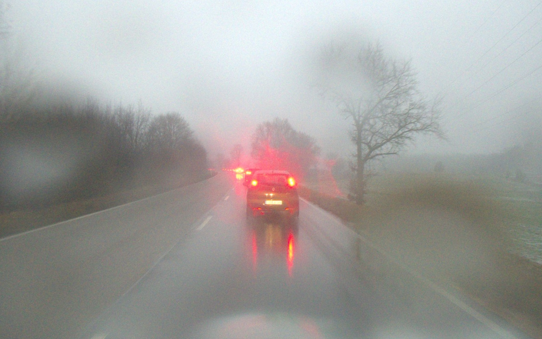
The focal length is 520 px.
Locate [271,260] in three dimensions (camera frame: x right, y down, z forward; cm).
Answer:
(0, 255, 1539)

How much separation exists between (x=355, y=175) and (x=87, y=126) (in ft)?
60.3

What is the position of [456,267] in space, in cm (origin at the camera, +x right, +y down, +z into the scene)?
(289, 146, 815)

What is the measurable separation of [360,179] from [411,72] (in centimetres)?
687

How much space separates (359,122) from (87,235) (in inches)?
866

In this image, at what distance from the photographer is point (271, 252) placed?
606 inches

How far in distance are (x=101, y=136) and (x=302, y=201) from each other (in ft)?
83.0

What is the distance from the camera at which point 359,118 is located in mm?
31177

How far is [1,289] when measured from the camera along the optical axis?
6698mm

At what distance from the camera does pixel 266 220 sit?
1551 cm

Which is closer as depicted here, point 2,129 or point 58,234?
point 58,234

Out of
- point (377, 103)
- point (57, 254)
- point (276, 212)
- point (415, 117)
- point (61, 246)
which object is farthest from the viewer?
point (415, 117)

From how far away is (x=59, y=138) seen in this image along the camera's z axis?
3537 cm

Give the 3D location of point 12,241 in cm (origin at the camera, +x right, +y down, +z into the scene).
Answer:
(-554, 147, 1125)

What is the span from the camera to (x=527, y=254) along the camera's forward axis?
27977mm

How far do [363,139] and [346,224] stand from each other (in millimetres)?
17119

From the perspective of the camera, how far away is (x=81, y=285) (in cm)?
692

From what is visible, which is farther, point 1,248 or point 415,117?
point 415,117

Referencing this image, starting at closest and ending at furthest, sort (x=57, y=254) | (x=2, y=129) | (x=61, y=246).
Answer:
1. (x=57, y=254)
2. (x=61, y=246)
3. (x=2, y=129)

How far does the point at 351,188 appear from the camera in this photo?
32.9m

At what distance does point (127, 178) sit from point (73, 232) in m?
28.8

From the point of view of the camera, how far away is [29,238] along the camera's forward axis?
37.9 ft

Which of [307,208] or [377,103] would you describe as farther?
[377,103]
